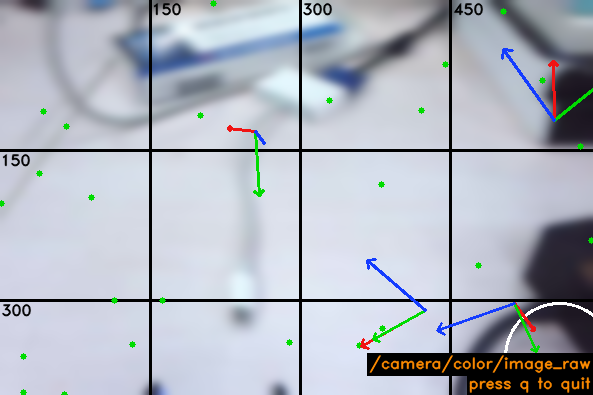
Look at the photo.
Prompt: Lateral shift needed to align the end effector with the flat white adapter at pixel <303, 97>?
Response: For the flat white adapter at pixel <303, 97>: 0.030 meters right.

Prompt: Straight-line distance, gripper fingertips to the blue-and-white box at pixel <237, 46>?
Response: roughly 0.373 meters

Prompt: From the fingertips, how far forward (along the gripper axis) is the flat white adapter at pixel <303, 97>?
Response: About 0.298 meters.

